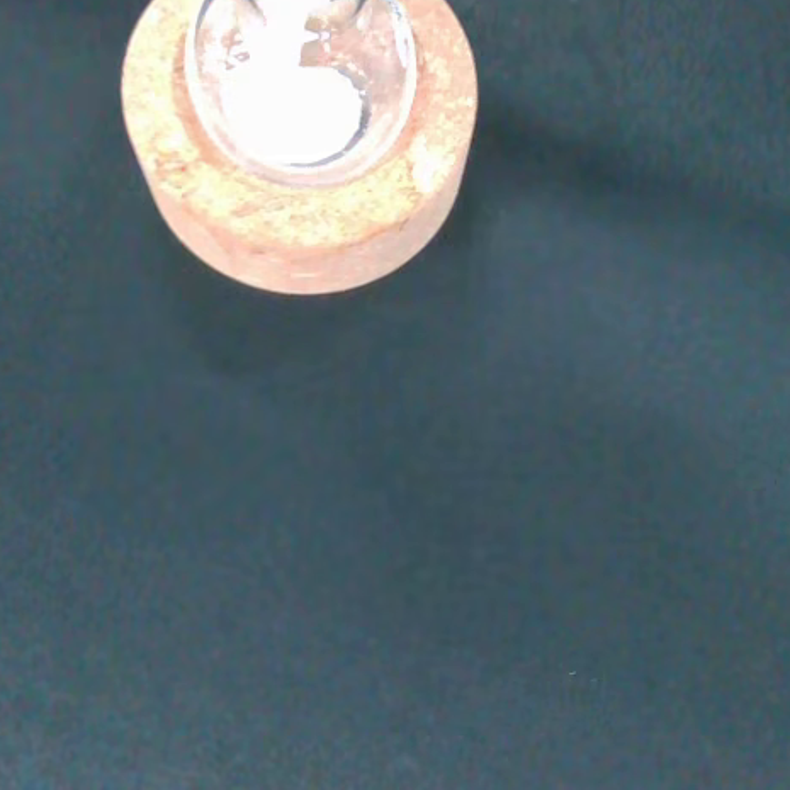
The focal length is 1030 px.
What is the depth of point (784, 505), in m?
0.24
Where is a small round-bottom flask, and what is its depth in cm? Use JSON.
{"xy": [299, 60], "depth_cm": 21.3}
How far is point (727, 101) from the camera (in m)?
0.27
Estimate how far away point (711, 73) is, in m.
0.27
